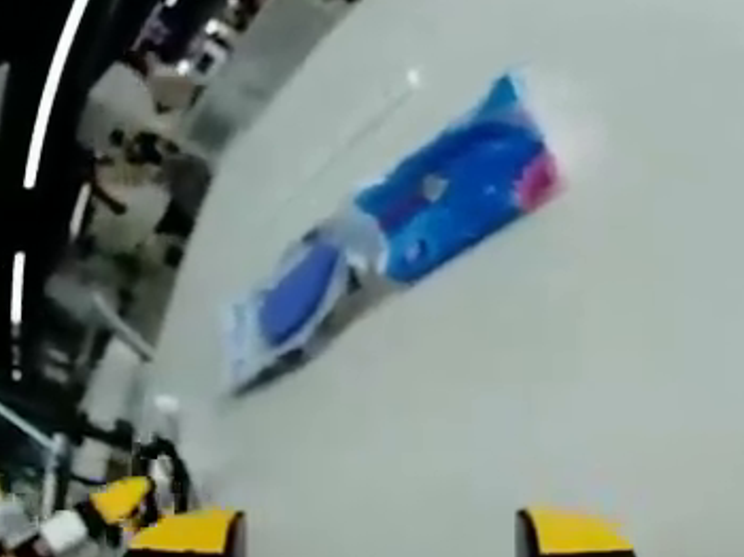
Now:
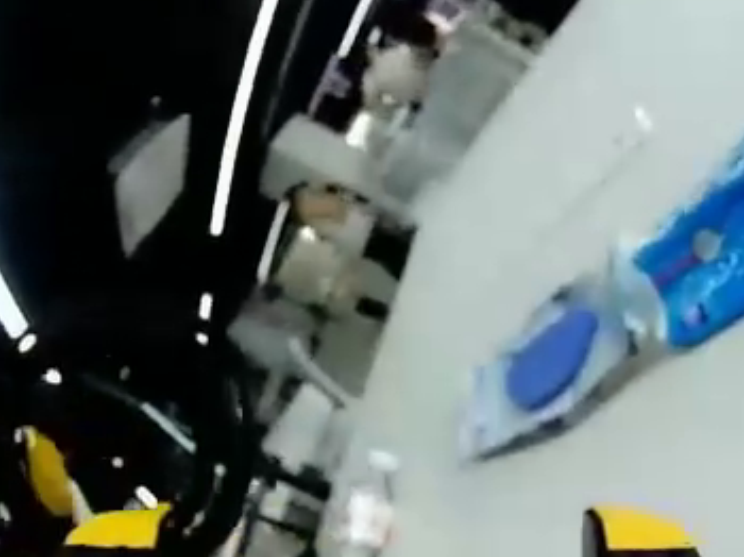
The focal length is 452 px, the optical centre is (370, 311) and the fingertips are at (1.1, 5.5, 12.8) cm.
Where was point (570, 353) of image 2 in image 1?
[311, 289]
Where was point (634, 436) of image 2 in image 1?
[359, 365]
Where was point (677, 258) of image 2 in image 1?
[399, 199]
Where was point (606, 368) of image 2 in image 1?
[334, 302]
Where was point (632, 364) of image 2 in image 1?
[357, 298]
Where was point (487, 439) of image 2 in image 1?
[241, 373]
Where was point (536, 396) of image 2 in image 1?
[281, 331]
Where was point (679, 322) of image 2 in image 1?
[400, 258]
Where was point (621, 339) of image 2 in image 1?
[344, 273]
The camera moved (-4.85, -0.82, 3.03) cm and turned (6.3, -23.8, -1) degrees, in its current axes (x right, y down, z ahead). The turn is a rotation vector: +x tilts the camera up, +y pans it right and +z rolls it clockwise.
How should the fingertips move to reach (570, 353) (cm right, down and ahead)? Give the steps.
In image 1: (311, 289)
Lens distortion: too large to triangulate
Depth by eye ≈ 30.8 cm
Right of the camera ≈ 14.7 cm
Down from the camera ≈ 3.2 cm
From the fingertips = (right, down, depth) − fingertips = (14.7, 3.2, 30.8) − (1.1, 5.5, 12.8) = (13.6, -2.3, 18.0) cm
Between the fingers? no
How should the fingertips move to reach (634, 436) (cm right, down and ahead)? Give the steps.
In image 1: (359, 365)
Lens distortion: too large to triangulate
Depth by eye ≈ 22.3 cm
Right of the camera ≈ 15.4 cm
Down from the camera ≈ 7.3 cm
From the fingertips = (right, down, depth) − fingertips = (15.4, 7.3, 22.3) − (1.1, 5.5, 12.8) = (14.3, 1.8, 9.5) cm
Between the fingers? no
